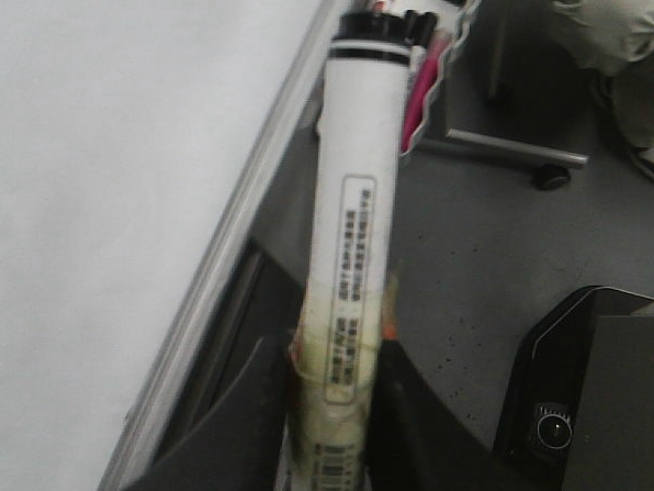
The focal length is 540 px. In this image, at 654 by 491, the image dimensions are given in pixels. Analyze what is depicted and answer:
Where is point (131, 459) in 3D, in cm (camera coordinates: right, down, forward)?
(-9.3, 10.2, 26.6)

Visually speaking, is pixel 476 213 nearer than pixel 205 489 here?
No

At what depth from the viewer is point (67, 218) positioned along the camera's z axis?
0.792 ft

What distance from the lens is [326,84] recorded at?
102 millimetres

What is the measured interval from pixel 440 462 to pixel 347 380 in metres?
0.03

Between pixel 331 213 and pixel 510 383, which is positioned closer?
pixel 331 213

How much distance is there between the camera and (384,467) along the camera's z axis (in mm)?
106

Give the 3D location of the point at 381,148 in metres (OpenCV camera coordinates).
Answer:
(0.010, -0.018, 0.099)

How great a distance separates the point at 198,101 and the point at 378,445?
0.710 ft

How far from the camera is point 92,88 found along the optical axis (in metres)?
0.24

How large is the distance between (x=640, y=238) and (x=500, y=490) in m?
1.15

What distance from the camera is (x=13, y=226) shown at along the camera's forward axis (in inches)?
8.96

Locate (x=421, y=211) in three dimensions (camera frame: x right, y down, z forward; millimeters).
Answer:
(205, -73, 1161)

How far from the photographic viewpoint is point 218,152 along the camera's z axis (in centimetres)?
29.0

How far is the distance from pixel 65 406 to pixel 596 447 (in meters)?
0.71

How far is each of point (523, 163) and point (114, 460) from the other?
3.491 feet

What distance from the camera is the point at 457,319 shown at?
1.07 metres

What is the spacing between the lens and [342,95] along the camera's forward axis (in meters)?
0.10

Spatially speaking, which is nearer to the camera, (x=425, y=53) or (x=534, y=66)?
(x=425, y=53)

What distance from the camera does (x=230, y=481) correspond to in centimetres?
6.9

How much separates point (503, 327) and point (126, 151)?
36.57 inches

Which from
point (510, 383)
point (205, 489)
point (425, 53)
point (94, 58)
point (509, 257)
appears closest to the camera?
point (205, 489)

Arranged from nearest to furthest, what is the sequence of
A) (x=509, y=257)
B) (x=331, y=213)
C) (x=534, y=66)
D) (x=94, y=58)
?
(x=331, y=213)
(x=94, y=58)
(x=509, y=257)
(x=534, y=66)
